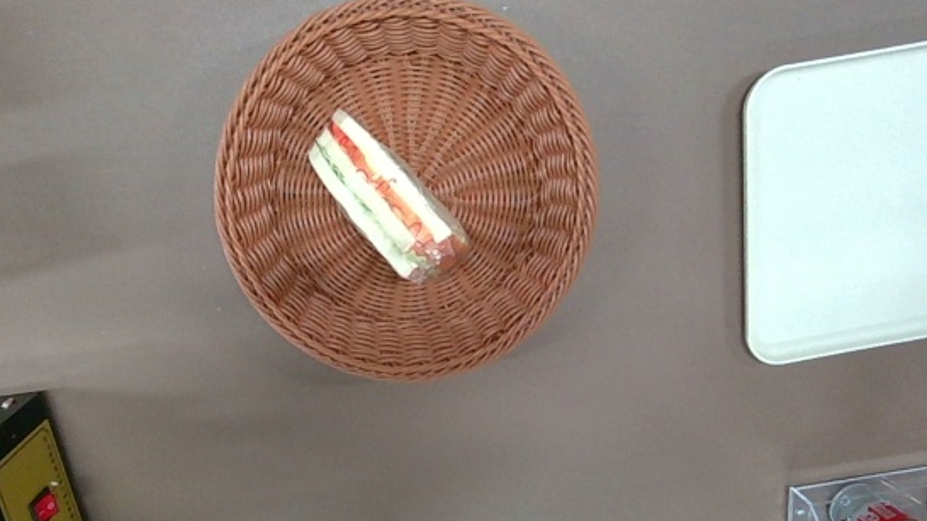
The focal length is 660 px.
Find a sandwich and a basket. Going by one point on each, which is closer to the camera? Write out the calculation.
Sandwich: pixel (384, 196), depth: about 45.9 cm
Basket: pixel (528, 280), depth: about 55.0 cm
Depths: 45.9 < 55.0
Closer to the camera: sandwich
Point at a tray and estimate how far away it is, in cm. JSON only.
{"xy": [859, 238], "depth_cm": 59.1}
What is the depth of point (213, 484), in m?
0.63
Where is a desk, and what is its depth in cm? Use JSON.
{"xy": [78, 306], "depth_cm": 56.8}
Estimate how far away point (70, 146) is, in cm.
52.7
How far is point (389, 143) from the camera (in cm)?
52.0
